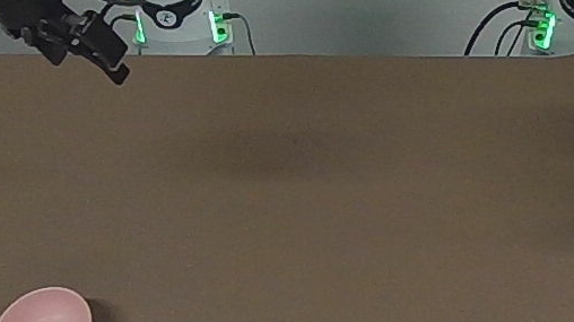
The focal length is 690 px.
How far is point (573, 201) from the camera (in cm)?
106.1
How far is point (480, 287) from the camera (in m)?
0.972
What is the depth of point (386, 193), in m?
1.068
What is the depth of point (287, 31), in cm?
204.4
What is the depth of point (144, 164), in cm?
109.2
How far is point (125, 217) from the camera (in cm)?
103.5
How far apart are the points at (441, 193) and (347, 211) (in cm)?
14.8
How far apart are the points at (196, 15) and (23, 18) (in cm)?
70.9
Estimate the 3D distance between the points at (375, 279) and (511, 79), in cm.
46.2
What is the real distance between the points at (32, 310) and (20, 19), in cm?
42.9
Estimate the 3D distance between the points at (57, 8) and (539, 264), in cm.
69.7
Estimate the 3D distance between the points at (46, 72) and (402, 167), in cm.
64.7
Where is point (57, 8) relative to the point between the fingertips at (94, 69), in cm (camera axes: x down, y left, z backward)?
-3.9, -1.0, 11.6
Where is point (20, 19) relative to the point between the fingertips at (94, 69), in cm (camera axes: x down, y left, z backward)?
-2.5, 1.7, 13.0
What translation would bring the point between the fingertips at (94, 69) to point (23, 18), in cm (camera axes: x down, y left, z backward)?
-2.6, 1.5, 13.1
